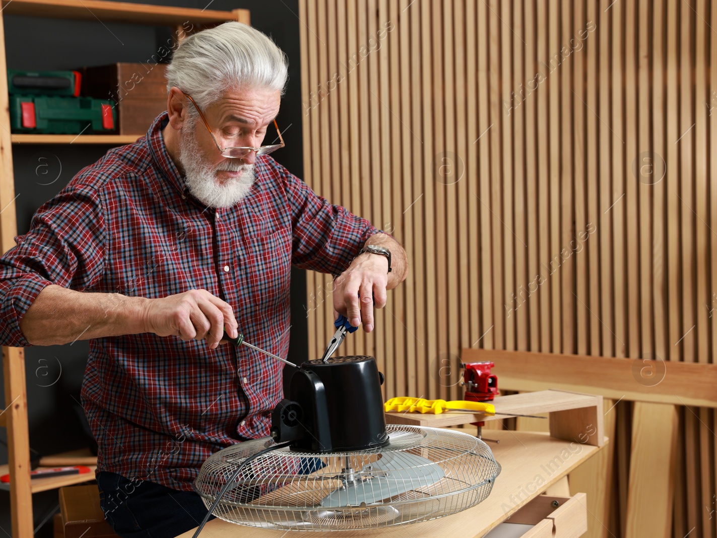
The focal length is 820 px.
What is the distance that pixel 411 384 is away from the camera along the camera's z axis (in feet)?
12.3

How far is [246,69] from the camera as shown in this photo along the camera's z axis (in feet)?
6.35

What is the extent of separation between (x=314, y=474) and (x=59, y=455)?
8.17ft

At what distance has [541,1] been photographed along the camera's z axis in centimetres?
326

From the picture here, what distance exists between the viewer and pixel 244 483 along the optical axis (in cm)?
180

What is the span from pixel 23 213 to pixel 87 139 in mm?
524

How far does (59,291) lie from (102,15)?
2329 mm

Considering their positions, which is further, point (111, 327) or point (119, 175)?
point (119, 175)

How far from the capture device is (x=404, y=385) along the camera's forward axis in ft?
12.5

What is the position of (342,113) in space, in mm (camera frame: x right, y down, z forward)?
(-74, -736, 3888)

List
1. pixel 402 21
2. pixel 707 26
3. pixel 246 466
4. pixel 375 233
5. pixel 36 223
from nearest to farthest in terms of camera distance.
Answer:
pixel 246 466 → pixel 36 223 → pixel 375 233 → pixel 707 26 → pixel 402 21

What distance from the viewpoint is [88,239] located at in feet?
6.30

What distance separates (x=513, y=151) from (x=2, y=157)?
2036 mm

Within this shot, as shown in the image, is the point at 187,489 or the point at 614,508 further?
the point at 614,508

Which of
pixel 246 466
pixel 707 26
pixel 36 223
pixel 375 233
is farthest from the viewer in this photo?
pixel 707 26

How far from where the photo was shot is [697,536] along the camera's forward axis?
311 cm

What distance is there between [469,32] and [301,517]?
246cm

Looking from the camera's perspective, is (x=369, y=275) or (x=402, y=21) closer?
(x=369, y=275)

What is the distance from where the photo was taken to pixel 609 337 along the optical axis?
10.6ft

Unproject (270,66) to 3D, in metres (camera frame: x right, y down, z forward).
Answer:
(-0.21, -0.49, 1.98)

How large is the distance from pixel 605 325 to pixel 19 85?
2501mm

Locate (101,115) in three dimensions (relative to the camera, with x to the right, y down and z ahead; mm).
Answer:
(-1104, -661, 3510)

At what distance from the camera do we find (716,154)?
2.94 meters
